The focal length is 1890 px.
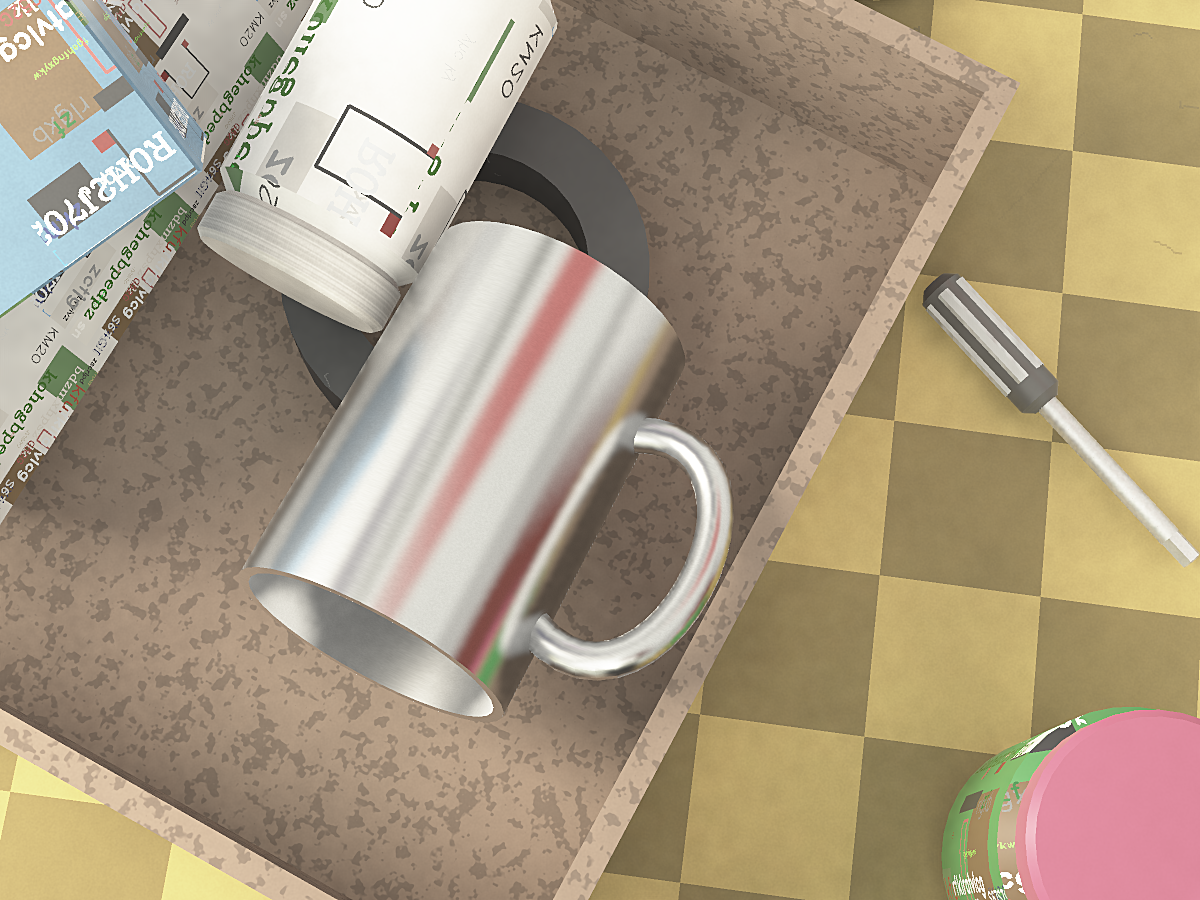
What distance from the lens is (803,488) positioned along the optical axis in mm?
514

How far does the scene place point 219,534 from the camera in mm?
579

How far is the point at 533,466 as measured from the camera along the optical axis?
48.1 centimetres

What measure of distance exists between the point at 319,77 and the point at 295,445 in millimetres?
122

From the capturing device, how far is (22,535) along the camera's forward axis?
22.74 inches

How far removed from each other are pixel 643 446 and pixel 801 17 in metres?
0.145

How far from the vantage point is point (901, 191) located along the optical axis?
614 mm

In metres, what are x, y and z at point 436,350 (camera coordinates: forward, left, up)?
(0.489, 0.042, 0.026)

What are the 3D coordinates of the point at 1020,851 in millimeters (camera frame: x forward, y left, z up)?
(477, -106, -101)

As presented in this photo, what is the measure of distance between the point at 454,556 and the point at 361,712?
11.8cm

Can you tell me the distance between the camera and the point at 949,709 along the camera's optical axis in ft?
1.887

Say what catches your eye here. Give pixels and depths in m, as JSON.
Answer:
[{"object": "mug", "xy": [487, 479], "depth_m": 0.474}]

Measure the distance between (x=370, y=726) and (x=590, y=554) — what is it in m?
0.084

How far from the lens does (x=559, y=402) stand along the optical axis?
486 mm

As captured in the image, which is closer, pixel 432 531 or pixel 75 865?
pixel 432 531

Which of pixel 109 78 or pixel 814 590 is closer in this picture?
pixel 109 78

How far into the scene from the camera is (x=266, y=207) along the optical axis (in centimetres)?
51.8

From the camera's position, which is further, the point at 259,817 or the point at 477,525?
the point at 259,817
